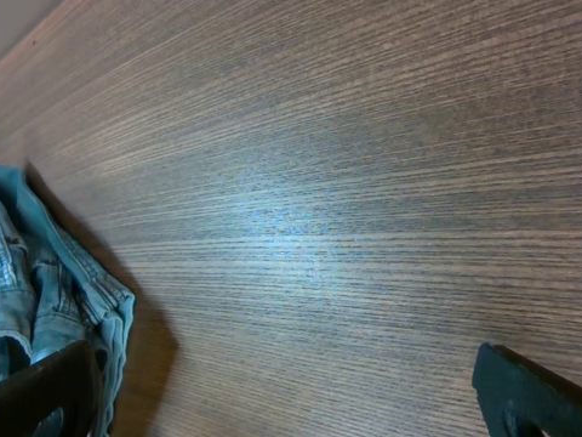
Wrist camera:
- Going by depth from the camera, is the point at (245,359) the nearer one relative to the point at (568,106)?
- no
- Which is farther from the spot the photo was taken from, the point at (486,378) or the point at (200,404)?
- Looks like the point at (200,404).
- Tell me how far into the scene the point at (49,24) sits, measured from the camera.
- Its depth is about 37 centimetres.
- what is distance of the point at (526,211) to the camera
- 13 centimetres from the camera.
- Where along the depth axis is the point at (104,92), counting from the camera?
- 30 centimetres from the camera.
